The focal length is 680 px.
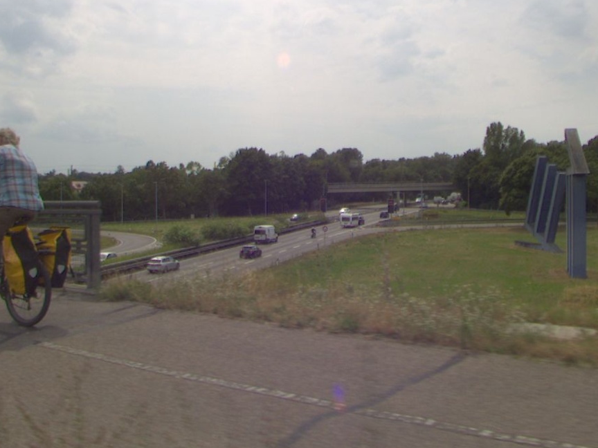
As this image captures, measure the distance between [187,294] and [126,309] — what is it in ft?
2.23

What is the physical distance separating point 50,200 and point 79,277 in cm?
78

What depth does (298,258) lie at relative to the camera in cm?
7988

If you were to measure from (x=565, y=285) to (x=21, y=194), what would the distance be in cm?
6057

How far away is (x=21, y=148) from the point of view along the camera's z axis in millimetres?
6637

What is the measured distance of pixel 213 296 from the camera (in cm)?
797

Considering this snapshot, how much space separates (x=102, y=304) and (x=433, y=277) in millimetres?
62801

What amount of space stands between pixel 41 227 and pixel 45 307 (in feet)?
2.62

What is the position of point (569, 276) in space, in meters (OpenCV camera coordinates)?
(26.83, 4.90, 67.52)

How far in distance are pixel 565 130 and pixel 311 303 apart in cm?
7089

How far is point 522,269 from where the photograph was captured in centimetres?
7239

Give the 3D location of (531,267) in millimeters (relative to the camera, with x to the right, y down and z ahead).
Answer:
(25444, 4500, 74497)

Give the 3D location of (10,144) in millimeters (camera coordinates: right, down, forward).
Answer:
(-2874, -769, 6758)

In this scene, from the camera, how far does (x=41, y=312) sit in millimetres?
7129

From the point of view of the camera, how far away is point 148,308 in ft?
24.5

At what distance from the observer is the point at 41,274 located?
245 inches

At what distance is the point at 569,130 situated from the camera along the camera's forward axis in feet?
236

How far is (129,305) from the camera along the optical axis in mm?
7641
